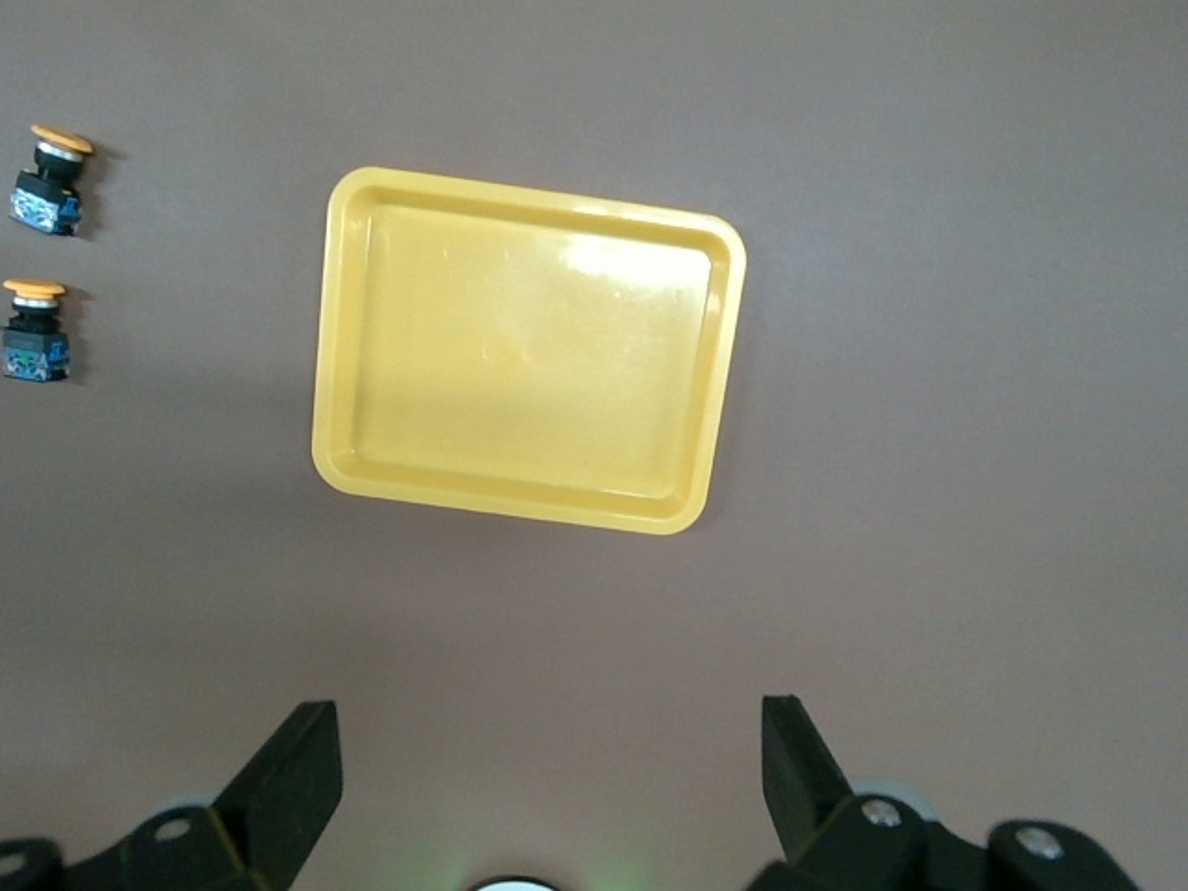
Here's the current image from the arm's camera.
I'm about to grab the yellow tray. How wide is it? 33.3 cm
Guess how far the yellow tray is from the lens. 60.8 cm
